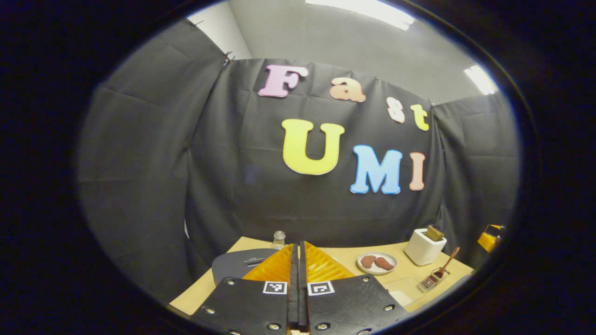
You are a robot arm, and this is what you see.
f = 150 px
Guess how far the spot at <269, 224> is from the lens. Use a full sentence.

In camera coordinates, the spot at <269, 224> has a depth of 76.4 cm.

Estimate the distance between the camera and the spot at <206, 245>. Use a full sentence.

Measured from the camera, the spot at <206, 245> is 69.7 cm away.

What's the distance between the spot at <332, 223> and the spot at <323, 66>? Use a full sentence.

The distance from the spot at <332, 223> to the spot at <323, 66> is 120.9 cm.

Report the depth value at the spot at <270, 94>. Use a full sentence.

From where the picture was taken, the spot at <270, 94> is about 81.0 cm away.

